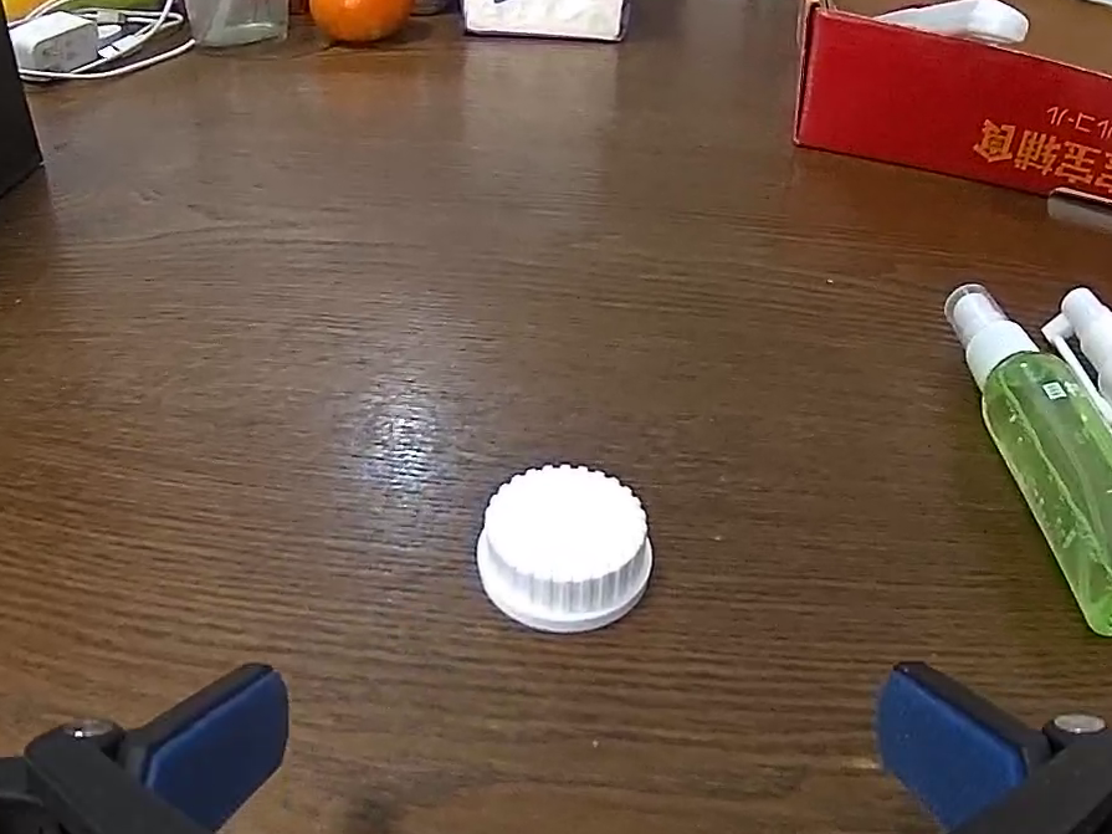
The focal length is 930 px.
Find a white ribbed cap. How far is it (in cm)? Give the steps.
Pixel: (564, 551)
Endpoints: (476, 548), (651, 548)
Size in the image = 651 − 476 = 175 px
Actual size ≈ 4.0 cm
Distance from the camera = focal length × actual size / size in the image = 930 × 4.0 / 175 = 21.3 cm
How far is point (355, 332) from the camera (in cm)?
29.2
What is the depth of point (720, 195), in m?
0.377
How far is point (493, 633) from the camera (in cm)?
20.8
